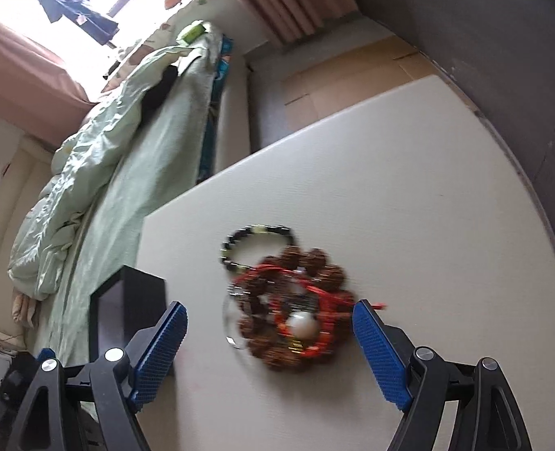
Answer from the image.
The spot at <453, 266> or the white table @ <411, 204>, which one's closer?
spot at <453, 266>
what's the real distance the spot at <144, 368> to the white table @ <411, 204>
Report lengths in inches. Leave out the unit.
7.2
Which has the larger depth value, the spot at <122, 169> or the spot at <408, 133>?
spot at <122, 169>
